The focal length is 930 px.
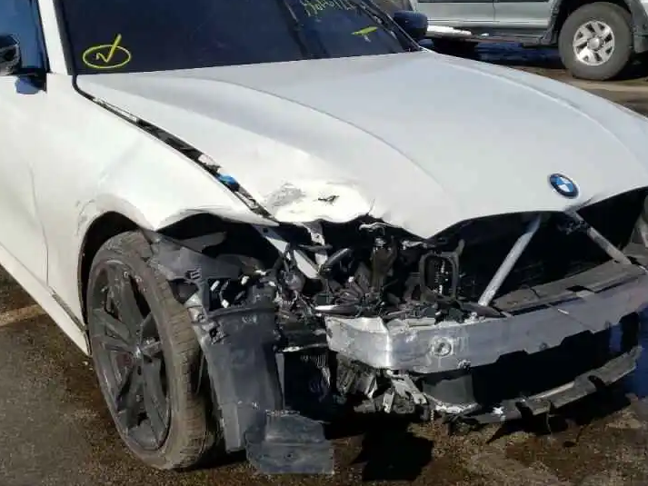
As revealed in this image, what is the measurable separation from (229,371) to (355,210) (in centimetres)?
59

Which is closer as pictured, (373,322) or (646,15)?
(373,322)

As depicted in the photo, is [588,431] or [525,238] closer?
[525,238]

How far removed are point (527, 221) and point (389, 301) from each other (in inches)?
20.5

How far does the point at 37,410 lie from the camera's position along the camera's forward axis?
3602 millimetres

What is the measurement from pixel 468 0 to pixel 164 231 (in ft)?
33.1

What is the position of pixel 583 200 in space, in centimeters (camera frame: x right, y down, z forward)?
(82, -13, 295)

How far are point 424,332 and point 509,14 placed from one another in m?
9.89

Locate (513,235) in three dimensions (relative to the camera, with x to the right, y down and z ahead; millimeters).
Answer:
(583, -22, 2878)

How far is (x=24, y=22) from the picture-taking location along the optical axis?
397 centimetres

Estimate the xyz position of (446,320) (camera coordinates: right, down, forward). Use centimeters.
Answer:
(35, 22, 269)

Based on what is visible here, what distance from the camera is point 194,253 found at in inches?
112

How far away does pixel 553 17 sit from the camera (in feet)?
37.4

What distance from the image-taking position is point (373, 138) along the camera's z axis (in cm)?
298

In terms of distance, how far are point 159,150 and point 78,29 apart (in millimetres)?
1099

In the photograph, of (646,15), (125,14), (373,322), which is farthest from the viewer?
(646,15)

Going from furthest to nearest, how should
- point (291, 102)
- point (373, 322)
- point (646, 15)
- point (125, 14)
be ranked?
point (646, 15), point (125, 14), point (291, 102), point (373, 322)

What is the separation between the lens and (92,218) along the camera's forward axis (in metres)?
3.14

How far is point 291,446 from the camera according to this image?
103 inches

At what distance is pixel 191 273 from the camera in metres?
2.81

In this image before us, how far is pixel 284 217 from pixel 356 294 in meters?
0.31

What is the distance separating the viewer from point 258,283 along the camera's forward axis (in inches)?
112

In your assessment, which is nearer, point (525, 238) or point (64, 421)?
point (525, 238)
